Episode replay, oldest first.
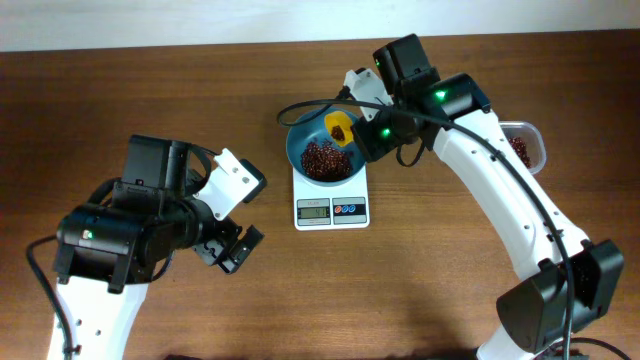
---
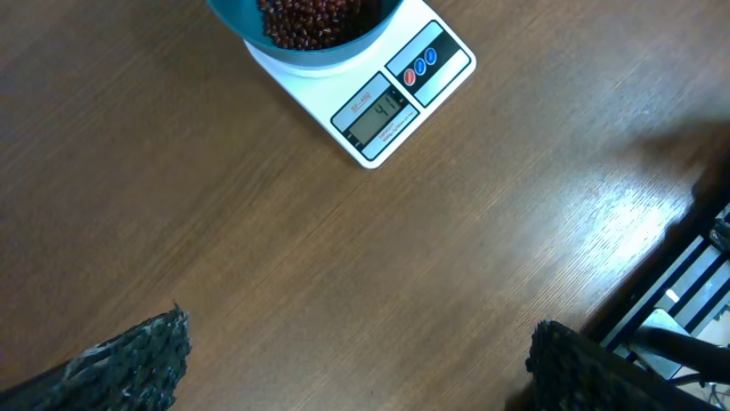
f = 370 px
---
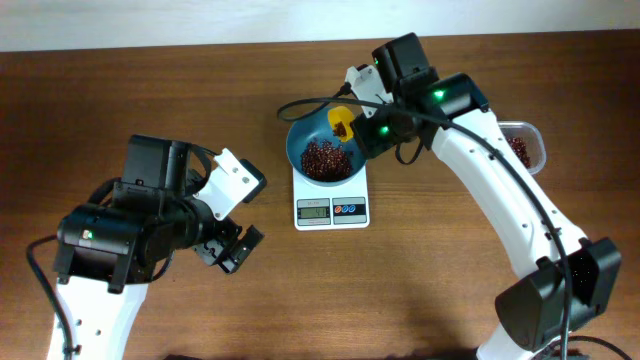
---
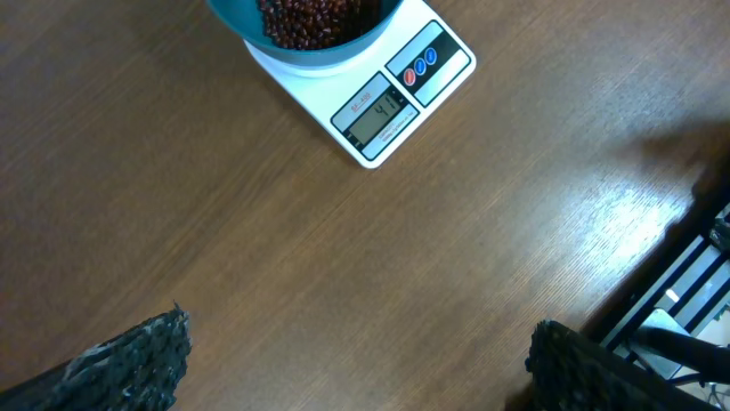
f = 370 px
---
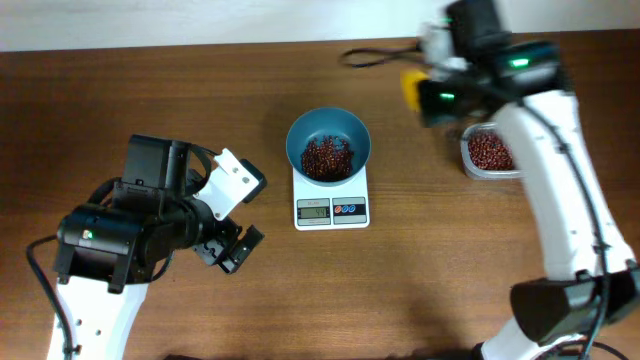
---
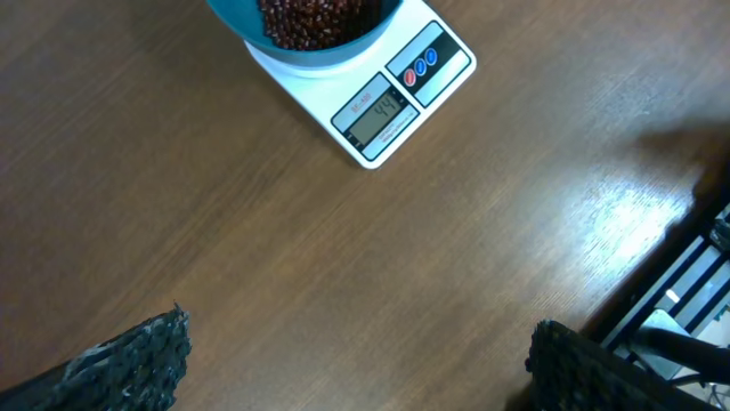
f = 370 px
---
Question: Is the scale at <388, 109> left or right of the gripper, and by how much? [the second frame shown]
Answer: Right 21 mm

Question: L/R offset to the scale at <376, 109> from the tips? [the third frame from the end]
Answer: Right 10 mm

